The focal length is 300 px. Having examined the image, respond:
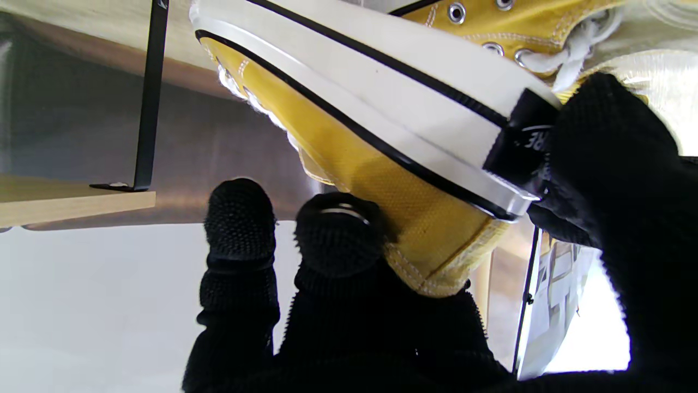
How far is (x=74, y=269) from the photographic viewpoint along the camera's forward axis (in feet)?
1.073

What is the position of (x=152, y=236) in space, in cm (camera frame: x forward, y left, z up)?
(38.3, 26.4, -5.5)

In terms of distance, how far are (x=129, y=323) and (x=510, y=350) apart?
117.3cm

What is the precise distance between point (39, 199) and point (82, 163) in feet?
0.810

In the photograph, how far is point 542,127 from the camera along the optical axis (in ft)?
0.251

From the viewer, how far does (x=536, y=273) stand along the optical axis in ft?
3.854

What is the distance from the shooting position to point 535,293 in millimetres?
1182

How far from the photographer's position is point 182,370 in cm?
39.9

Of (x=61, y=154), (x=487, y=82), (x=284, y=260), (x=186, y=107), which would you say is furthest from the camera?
(x=284, y=260)

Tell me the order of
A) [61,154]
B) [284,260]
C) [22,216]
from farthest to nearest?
[284,260] → [61,154] → [22,216]

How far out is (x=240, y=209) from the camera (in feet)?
0.303

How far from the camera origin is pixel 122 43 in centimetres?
33.0

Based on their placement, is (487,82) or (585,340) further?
(585,340)

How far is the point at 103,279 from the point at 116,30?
27.5 centimetres

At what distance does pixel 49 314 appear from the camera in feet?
1.036

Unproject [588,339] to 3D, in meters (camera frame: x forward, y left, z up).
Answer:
(2.045, -1.608, -1.011)

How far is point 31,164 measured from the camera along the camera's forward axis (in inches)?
12.57

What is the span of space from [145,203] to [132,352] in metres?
0.261

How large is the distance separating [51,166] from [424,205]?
0.437 metres

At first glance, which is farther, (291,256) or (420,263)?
(291,256)

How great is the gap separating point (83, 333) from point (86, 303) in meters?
0.035

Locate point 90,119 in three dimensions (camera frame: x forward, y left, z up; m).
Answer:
(0.348, 0.314, 0.087)

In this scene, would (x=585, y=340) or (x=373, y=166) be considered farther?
(x=585, y=340)
